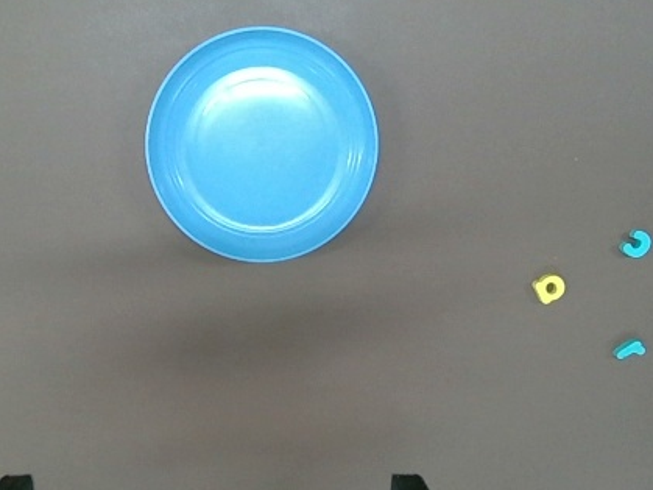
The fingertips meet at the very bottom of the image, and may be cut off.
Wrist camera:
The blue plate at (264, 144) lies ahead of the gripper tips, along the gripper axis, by 380 mm.
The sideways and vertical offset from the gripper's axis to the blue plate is 20 mm to the right and 131 mm up.
